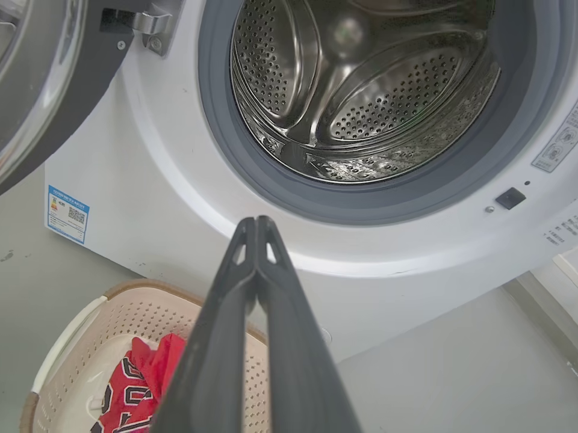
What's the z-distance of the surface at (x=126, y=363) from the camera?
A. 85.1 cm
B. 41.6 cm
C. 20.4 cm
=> B
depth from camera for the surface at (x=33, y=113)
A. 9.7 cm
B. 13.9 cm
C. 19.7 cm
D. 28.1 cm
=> B
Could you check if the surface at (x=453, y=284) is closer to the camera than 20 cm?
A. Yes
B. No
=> B
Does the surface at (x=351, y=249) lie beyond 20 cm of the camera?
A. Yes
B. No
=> A
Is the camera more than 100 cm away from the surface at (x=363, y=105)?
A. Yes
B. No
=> B
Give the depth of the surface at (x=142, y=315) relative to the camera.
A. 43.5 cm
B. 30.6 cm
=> A
